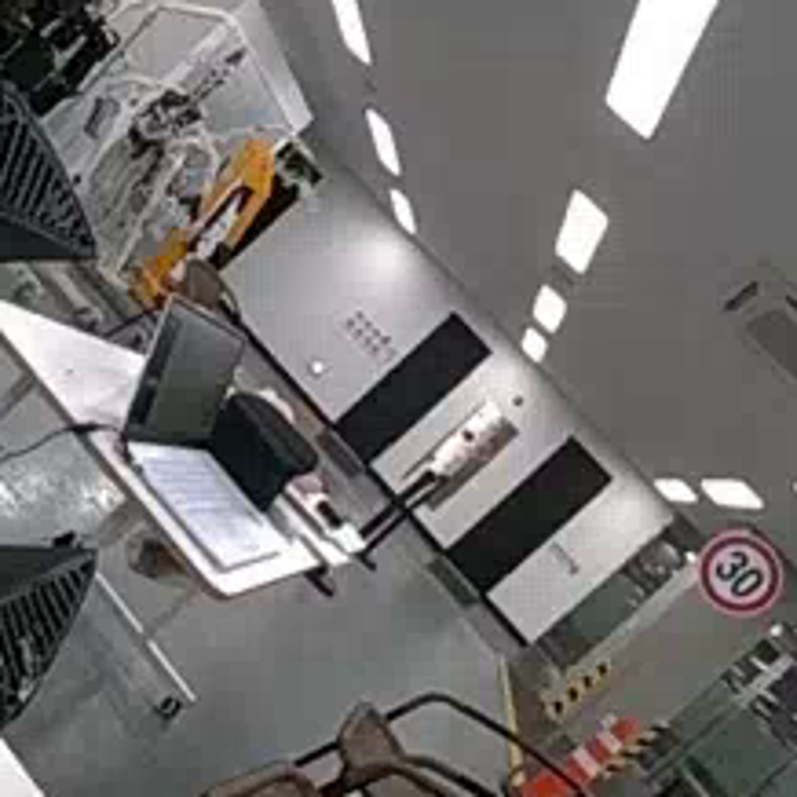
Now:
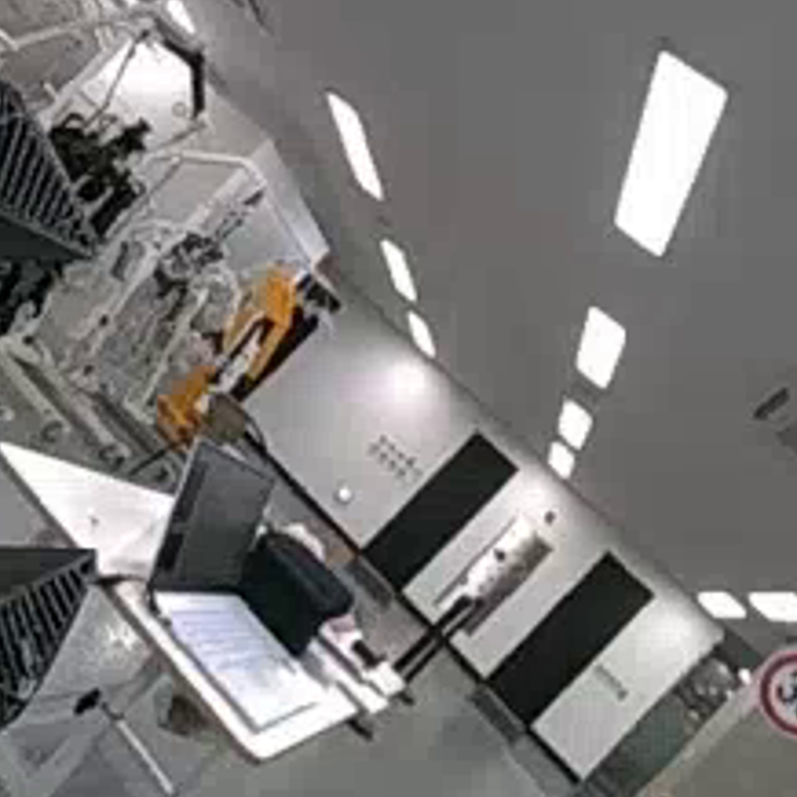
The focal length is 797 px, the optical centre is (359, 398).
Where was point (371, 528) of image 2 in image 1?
[342, 403]
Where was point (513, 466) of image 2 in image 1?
[486, 348]
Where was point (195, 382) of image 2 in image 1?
[171, 249]
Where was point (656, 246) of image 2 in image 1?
[645, 129]
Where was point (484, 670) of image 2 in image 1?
[444, 542]
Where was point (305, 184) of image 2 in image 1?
[289, 44]
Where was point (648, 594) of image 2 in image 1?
[607, 477]
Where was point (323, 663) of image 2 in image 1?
[288, 518]
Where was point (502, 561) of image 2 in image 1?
[470, 441]
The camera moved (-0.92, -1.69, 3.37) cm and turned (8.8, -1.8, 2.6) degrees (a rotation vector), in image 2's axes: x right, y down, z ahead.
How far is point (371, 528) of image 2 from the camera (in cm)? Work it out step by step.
Same point in image 1: (342, 403)
Lens distortion: small
Corrected for the turn = (342, 403) rotated by (-8.8, 1.8, -2.6) degrees = (370, 527)
Parallax in x = 370 − 371 = -1 px, too small to triangulate
Depth by eye ≈ 921.1 cm
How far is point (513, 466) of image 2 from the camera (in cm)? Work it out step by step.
Same point in image 1: (486, 348)
Lens distortion: small
Corrected for the turn = (486, 348) rotated by (-8.8, 1.8, -2.6) degrees = (512, 464)
Parallax in y = 464 − 466 = -2 px, too small to triangulate
Depth by eye ≈ 932.9 cm
